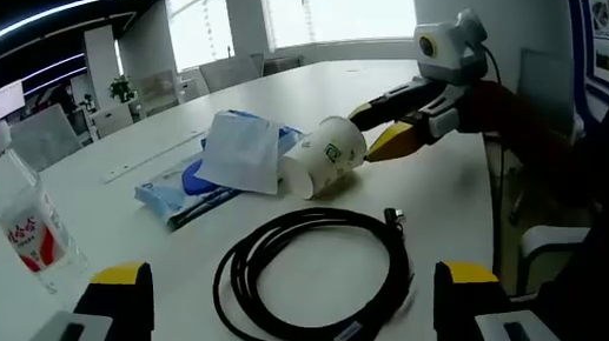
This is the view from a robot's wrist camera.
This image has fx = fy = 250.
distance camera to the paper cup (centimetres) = 25.1
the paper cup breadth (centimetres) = 5.4
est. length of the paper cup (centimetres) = 9.6
